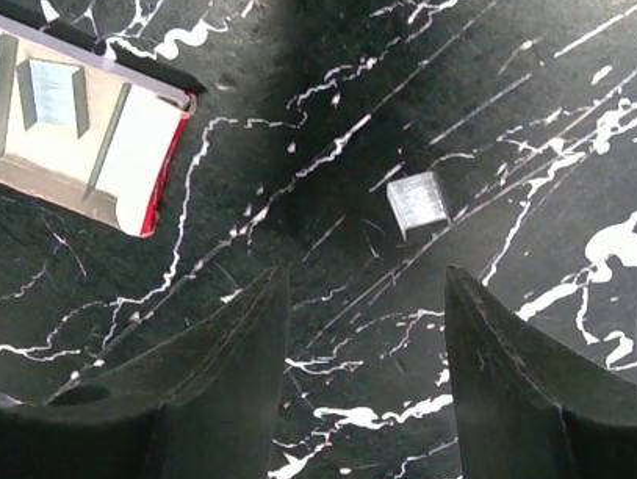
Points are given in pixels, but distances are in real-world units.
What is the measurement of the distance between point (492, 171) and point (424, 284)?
0.130 ft

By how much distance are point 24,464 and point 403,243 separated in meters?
0.128

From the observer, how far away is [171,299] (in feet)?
0.605

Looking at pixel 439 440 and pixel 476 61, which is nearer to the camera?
pixel 476 61

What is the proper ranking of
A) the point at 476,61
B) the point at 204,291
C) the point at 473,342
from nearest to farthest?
the point at 473,342 < the point at 476,61 < the point at 204,291

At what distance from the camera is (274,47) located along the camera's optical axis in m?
0.137

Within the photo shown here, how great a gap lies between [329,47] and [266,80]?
0.017 metres

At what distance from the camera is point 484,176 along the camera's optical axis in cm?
15.1

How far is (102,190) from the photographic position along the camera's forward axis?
161mm

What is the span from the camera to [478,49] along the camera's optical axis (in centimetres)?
13.3

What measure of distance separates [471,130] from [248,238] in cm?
6.6

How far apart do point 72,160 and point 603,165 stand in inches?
5.19

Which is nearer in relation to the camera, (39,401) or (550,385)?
(550,385)

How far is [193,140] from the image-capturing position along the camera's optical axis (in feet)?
0.502

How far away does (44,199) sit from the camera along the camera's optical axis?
15.7cm

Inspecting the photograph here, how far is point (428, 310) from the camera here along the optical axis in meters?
0.178

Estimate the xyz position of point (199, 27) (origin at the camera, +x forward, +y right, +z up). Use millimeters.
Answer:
(136, -26, 47)

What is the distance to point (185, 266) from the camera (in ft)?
0.580

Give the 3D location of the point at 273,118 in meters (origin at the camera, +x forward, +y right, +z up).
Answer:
(0.148, -0.011, 0.029)

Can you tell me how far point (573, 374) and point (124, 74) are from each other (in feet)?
0.371

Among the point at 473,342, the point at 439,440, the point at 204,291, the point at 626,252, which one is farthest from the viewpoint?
the point at 439,440

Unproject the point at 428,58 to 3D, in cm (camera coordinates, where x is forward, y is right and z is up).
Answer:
(13.5, 2.5, 4.1)
